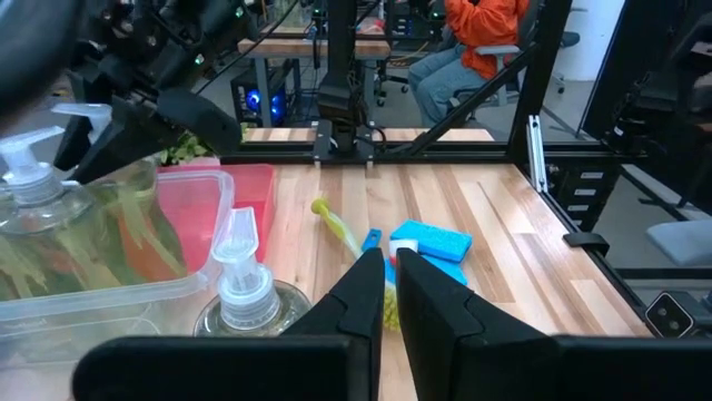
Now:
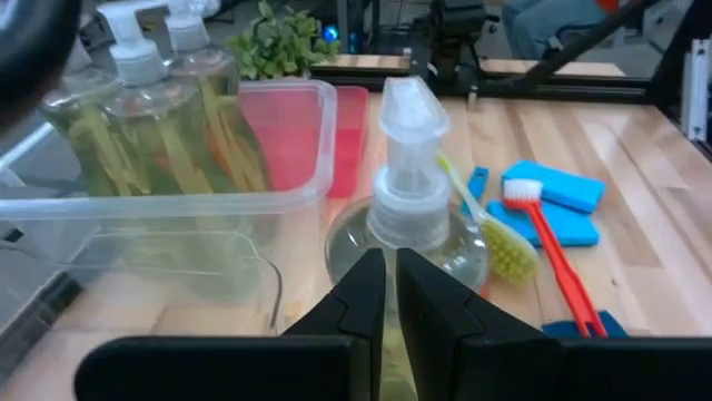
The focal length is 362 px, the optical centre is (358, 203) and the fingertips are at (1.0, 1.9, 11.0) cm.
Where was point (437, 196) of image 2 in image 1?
[263, 288]
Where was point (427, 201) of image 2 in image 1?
[255, 294]
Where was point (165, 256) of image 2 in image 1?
[68, 346]
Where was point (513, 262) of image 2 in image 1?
[393, 312]
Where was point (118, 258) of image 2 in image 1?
[16, 355]
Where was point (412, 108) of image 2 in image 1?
[240, 234]
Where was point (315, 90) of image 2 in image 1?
[215, 179]
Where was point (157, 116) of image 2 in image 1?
[57, 228]
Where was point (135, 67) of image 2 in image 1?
[30, 190]
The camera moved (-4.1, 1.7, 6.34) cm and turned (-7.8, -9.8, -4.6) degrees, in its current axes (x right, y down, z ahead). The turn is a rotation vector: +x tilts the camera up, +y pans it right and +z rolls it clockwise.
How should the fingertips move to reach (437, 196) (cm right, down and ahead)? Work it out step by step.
In image 1: (263, 288)
Lens distortion: small
With the camera's turn undone = (263, 288) rotated by (7.8, 9.8, 4.6) degrees = (324, 230)
Shift in x = 324 - 437 = -113 px
Pixels from centre = 324 - 358 = -34 px
Depth = (focal length * move right - pixels from centre * move ahead) / shift = (362 * (-4.1) - (-34) * 6.34) / (-113) = (-1484.2 - (-215.56)) / (-113) = -1268.64 / (-113) = 11.2 cm
Right of the camera = (x - centre x) * depth / focal length = (437 - 358) * 11.2 / 362 = 2.4 cm
Down from the camera = (y - centre y) * depth / focal length = (196 - 203) * 11.2 / 362 = -0.2 cm
From the fingertips = (right, down, depth) - fingertips = (2.4, -0.2, 11.2) - (1.0, 1.9, 11.0) = (1.4, -2.1, 0.2) cm
Would closing now pinch that exact spot? no
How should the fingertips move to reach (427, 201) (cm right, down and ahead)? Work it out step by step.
In image 1: (255, 294)
Lens distortion: small
With the camera's turn undone = (255, 294) rotated by (7.8, 9.8, 4.6) degrees = (316, 235)
Shift in x = 316 - 427 = -111 px
Pixels from centre = 316 - 358 = -42 px
Depth = (focal length * move right - pixels from centre * move ahead) / shift = (362 * (-4.1) - (-42) * 6.34) / (-111) = (-1484.2 - (-266.28)) / (-111) = -1217.92 / (-111) = 11.0 cm
Right of the camera = (x - centre x) * depth / focal length = (427 - 358) * 11.0 / 362 = 2.1 cm
Down from the camera = (y - centre y) * depth / focal length = (201 - 203) * 11.0 / 362 = -0.1 cm
From the fingertips = (right, down, depth) - fingertips = (2.1, -0.1, 11.0) - (1.0, 1.9, 11.0) = (1.1, -2.0, 0.0) cm
Would closing now pinch that exact spot? no
